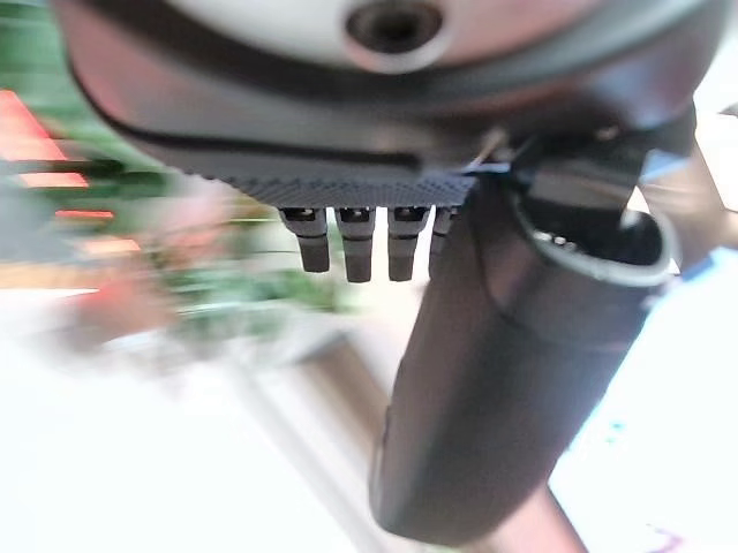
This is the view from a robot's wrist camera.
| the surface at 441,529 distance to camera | 9.4cm |
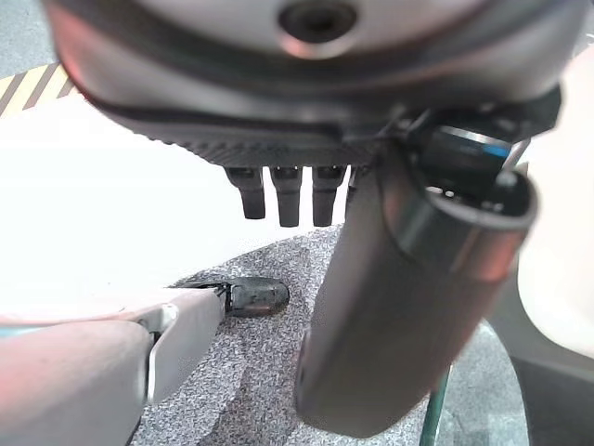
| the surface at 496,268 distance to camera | 6.0cm |
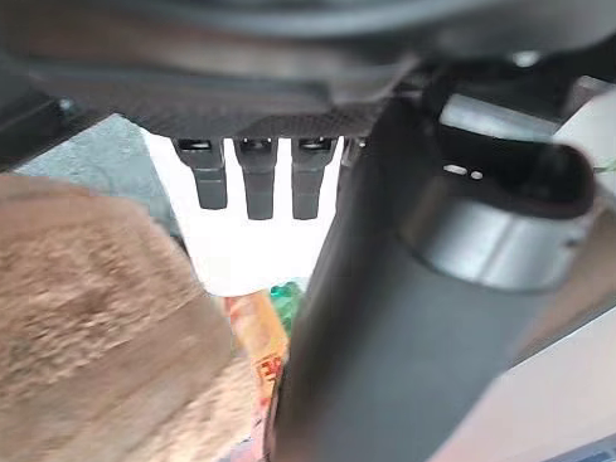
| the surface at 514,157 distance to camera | 5.6cm |
